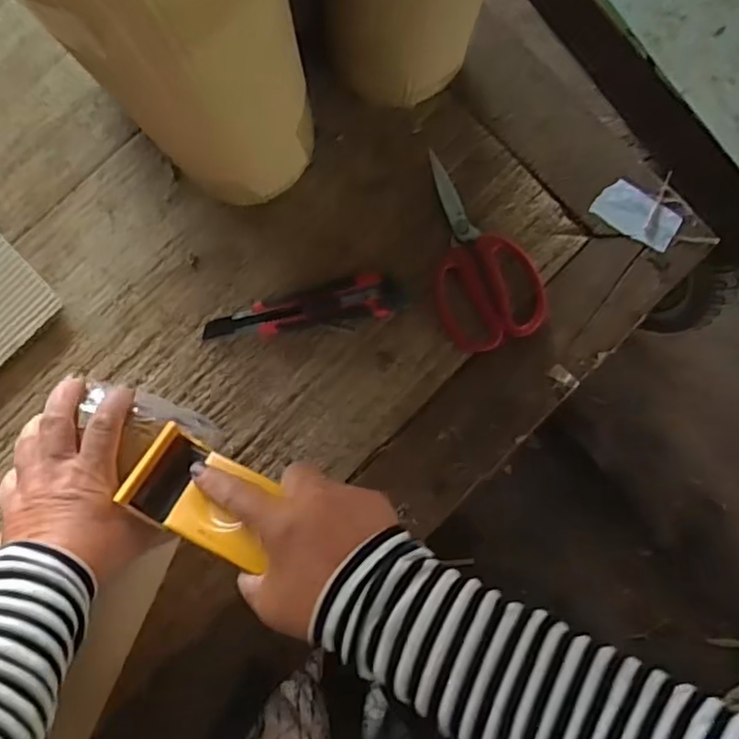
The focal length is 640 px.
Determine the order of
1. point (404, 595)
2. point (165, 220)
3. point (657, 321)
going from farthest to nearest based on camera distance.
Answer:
point (657, 321), point (165, 220), point (404, 595)

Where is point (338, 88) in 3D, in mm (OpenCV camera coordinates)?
(-29, -263, 602)

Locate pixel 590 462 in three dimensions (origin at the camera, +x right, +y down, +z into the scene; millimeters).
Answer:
(436, 183, 1269)

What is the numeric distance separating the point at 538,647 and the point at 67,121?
1.951ft

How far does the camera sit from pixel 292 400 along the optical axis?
602 millimetres

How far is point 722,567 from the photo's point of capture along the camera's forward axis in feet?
4.287

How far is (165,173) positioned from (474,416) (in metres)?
0.370

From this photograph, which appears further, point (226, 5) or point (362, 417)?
point (362, 417)

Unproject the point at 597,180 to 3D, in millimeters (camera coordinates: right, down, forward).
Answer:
(225, -187, 637)

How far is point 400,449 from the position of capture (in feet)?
2.025

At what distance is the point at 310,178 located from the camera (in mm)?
613

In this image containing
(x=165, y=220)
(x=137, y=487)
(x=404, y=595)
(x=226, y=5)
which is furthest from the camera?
(x=165, y=220)

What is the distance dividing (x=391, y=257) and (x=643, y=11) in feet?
1.760

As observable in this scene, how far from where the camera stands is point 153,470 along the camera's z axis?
1.447 ft

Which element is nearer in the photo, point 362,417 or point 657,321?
point 362,417

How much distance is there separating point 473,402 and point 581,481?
77.1 centimetres

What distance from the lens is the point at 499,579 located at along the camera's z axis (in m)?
1.189

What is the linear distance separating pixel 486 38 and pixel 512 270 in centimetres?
22.3

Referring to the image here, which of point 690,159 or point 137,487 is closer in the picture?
point 137,487

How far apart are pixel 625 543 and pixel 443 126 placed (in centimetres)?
99.4

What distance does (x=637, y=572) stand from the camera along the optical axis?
1.303 meters

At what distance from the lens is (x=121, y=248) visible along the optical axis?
23.45 inches

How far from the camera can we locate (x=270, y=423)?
0.600 meters
